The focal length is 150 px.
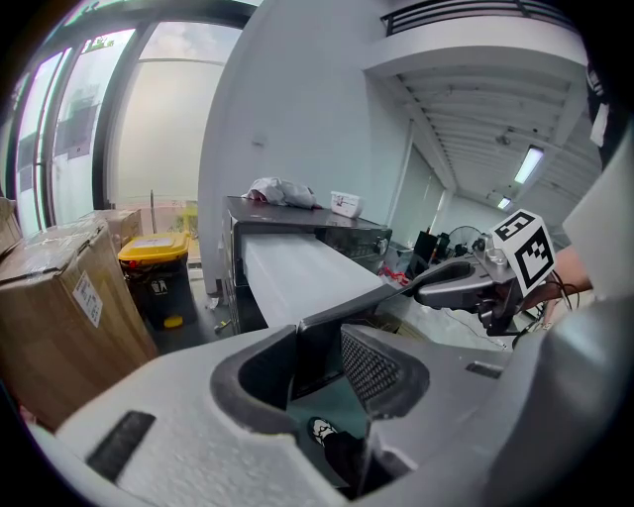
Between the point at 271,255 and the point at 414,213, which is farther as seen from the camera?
the point at 414,213

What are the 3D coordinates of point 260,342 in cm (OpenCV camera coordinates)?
(-3.1, 5.0, 7.2)

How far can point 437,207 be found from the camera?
3872 mm

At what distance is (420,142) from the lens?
2027mm

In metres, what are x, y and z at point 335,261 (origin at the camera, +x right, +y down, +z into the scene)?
(0.028, 0.015, 0.213)

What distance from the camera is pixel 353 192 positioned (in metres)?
1.56

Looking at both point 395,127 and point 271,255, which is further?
point 395,127

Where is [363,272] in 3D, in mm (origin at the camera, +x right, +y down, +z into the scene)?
(65, 30, 200)

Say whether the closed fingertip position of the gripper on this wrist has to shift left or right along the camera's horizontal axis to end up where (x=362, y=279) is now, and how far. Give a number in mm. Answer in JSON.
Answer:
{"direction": "right", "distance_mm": 50}

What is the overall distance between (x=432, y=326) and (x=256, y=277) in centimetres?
236.6

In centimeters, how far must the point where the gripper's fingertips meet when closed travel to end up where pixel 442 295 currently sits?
15.2

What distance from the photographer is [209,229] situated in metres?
0.92

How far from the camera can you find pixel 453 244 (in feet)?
12.62

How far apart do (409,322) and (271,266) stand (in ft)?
6.77

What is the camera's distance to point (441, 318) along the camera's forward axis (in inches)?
69.11

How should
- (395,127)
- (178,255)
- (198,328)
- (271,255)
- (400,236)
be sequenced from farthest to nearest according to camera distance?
1. (400,236)
2. (395,127)
3. (198,328)
4. (178,255)
5. (271,255)

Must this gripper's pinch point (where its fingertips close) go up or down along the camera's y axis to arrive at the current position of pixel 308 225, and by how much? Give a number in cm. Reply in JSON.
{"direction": "up", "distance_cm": 11.2}

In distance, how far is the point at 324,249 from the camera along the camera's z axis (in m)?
0.24

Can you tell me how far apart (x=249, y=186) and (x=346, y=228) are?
914mm

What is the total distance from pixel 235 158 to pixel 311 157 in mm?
617

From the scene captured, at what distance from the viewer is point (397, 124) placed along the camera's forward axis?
4.951 feet

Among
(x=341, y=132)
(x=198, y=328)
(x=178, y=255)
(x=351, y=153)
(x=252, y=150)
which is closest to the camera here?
(x=178, y=255)

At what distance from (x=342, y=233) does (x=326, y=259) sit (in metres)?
0.19

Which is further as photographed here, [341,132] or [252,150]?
[341,132]

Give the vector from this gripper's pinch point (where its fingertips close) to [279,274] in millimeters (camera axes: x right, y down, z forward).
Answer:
(-46, -29, 44)

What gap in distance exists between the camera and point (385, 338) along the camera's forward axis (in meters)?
0.07

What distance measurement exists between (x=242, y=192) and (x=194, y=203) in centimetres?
47.9
